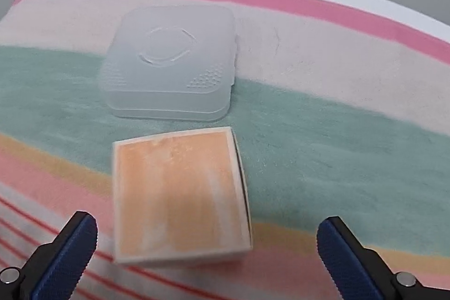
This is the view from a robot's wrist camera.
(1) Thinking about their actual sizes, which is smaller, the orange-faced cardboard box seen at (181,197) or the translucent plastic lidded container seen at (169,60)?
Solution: orange-faced cardboard box
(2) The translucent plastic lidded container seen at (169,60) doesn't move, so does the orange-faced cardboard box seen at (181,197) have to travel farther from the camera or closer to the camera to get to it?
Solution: farther
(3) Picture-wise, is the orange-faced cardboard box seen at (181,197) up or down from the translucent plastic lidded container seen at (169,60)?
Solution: down
